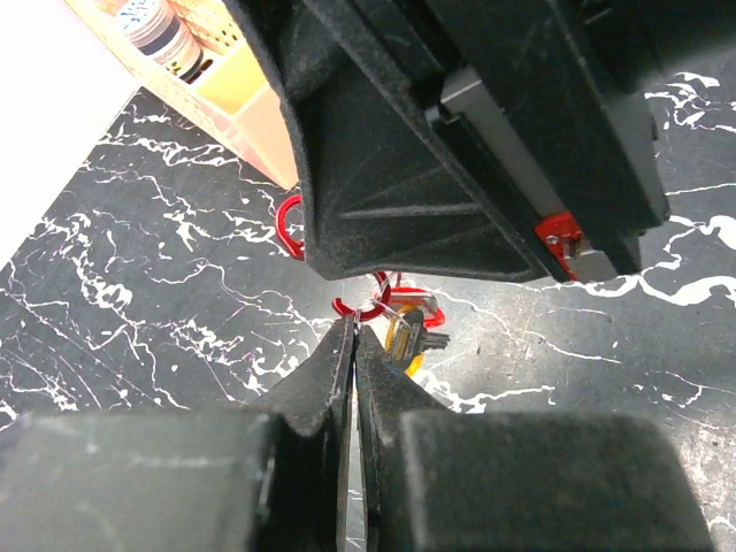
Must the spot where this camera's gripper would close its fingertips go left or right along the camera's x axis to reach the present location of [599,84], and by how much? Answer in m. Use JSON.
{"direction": "right", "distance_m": 0.033}

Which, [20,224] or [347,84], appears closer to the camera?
[347,84]

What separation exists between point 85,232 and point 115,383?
0.186 metres

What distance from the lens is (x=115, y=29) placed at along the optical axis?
1.361 feet

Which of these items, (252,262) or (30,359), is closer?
(252,262)

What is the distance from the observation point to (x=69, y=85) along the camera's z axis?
1.673ft

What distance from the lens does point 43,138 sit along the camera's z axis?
0.503m

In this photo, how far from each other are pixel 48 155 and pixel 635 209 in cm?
61.0

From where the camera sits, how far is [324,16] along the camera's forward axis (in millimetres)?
62

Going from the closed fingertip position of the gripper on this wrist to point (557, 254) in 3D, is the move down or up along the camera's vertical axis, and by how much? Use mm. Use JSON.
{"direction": "up", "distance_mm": 24}

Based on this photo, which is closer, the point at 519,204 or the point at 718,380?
the point at 519,204

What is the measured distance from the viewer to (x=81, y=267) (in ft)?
1.446

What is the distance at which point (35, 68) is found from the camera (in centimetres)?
47.8

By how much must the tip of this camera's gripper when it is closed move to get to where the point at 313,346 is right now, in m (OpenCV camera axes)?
(-0.010, -0.001, -0.029)

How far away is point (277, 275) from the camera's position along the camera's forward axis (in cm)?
35.7

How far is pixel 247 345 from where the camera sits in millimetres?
339

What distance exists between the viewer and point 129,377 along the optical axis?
0.362 meters

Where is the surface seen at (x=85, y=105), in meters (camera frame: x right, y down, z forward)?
(-0.325, -0.206, 0.529)

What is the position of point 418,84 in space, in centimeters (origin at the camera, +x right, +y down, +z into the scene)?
(0.9, -2.9, 6.6)

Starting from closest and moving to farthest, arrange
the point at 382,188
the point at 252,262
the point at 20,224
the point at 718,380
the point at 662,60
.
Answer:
1. the point at 662,60
2. the point at 382,188
3. the point at 718,380
4. the point at 252,262
5. the point at 20,224

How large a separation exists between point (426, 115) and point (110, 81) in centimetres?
60.9

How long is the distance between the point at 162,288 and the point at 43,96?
0.292 metres

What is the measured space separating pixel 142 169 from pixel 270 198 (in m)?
0.179

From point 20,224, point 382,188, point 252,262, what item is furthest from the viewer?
point 20,224

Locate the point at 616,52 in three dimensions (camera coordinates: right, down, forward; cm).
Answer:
(3.6, -3.2, 6.2)

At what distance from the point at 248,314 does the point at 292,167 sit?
12.8 centimetres

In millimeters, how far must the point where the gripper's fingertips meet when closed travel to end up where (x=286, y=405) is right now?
68
